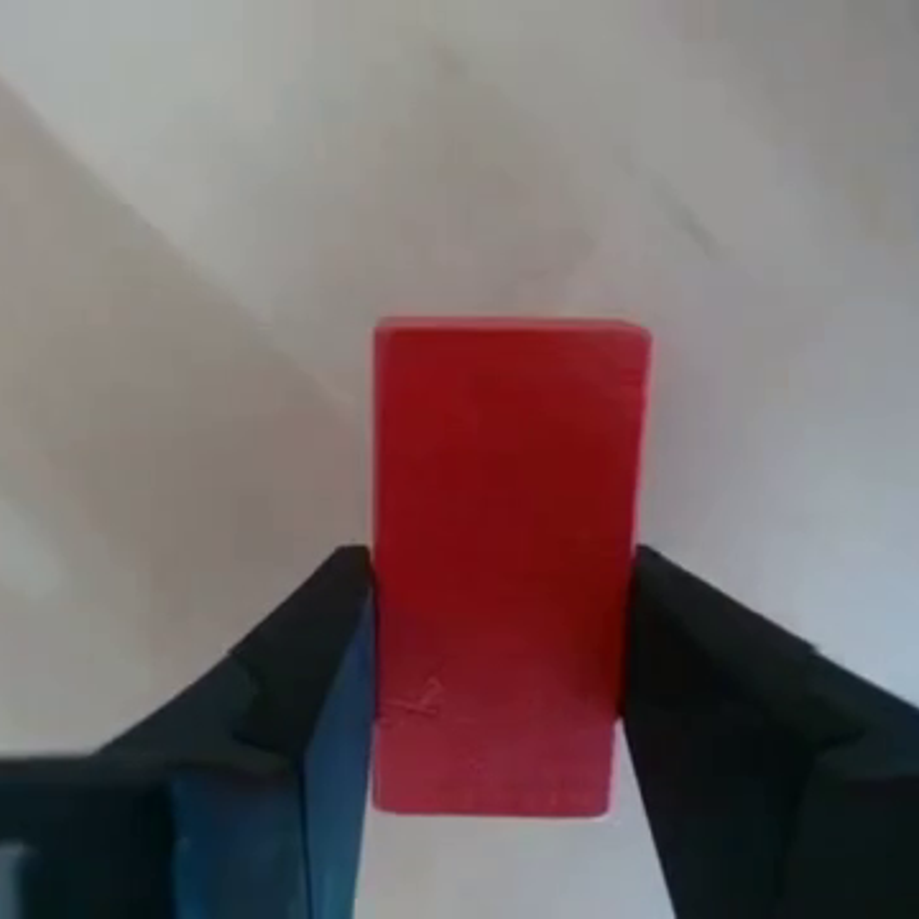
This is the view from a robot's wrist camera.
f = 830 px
Question: Sanity check: how long is the red block near (509, 437) really?
A. 12.4cm B. 5.9cm C. 25.8cm
Answer: B

